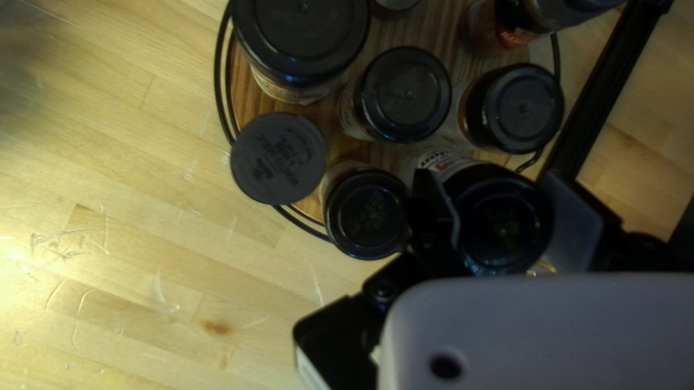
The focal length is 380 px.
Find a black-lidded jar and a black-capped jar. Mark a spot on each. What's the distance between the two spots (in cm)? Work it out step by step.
Black-lidded jar: pixel (280, 148), depth ~ 16.3 cm
Black-capped jar: pixel (504, 117), depth ~ 18.0 cm
Difference in the image plane ~ 10.4 cm
Depth difference = 18.0 - 16.3 = 1.7 cm
Distance = sqrt(difference in the image plane**2 + depth difference**2) = sqrt(10.4**2 + 1.7**2) = 10.5 cm
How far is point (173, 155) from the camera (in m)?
0.289
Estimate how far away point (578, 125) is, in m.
0.323
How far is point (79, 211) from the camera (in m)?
0.284
